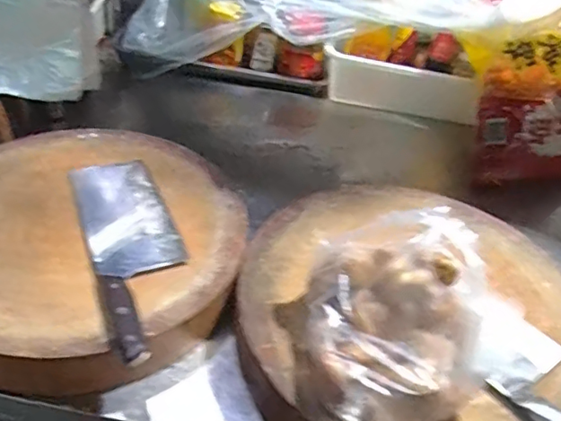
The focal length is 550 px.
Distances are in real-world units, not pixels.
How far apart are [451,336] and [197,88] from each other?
0.905 meters

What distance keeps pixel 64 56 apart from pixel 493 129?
815mm

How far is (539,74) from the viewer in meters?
1.061

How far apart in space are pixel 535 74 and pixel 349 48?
1.261 feet

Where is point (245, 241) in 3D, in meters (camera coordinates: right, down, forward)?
(-0.047, 0.042, 0.733)

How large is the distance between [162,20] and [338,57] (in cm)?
41.6

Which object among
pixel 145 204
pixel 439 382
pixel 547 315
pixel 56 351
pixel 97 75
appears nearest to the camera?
pixel 439 382

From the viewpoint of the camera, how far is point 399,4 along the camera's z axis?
1154mm

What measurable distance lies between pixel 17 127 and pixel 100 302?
54.5 centimetres

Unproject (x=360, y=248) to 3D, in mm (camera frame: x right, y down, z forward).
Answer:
(87, 41, 600)

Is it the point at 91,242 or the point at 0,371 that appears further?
the point at 91,242

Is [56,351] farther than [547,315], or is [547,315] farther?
[547,315]

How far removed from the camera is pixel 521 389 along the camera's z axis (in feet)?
1.941

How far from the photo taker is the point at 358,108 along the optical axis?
126.4 cm

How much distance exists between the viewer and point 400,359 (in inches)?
21.43

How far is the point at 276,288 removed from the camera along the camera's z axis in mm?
669

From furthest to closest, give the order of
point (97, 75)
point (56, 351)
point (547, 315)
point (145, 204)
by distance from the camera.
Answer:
point (97, 75)
point (145, 204)
point (547, 315)
point (56, 351)

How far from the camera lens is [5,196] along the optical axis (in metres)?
0.749

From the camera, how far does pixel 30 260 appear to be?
0.666m

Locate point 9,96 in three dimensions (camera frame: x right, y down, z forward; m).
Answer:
(-0.463, -0.195, 0.935)

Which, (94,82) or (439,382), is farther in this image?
(94,82)

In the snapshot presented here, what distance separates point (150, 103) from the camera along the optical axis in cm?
127.1

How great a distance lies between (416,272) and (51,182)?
1.701 feet
